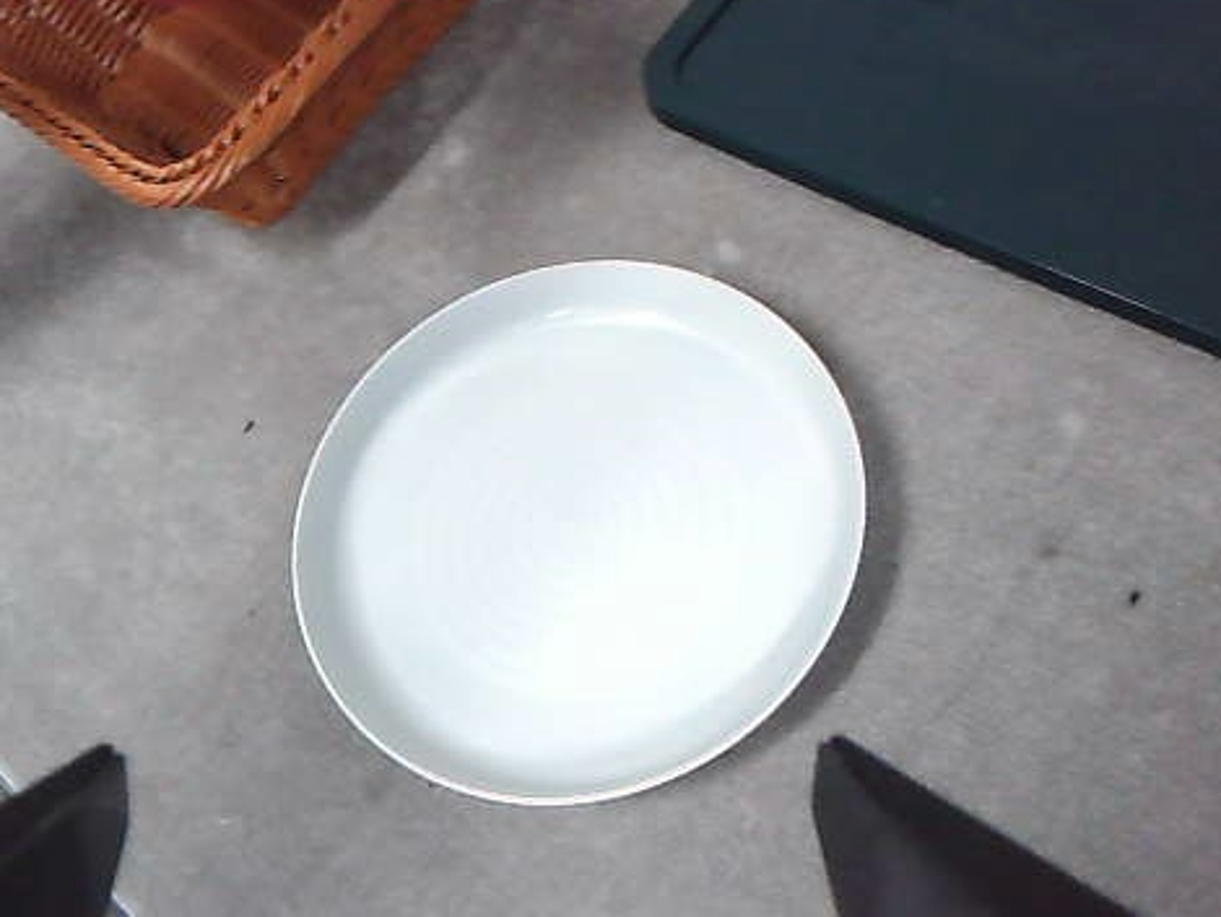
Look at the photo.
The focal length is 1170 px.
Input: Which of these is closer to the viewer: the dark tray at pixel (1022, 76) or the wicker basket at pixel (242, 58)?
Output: the dark tray
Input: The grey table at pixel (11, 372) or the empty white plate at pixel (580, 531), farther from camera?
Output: the grey table
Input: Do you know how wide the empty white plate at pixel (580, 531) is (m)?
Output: 0.185 meters
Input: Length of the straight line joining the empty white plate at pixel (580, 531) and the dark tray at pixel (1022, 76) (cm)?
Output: 21.3 centimeters
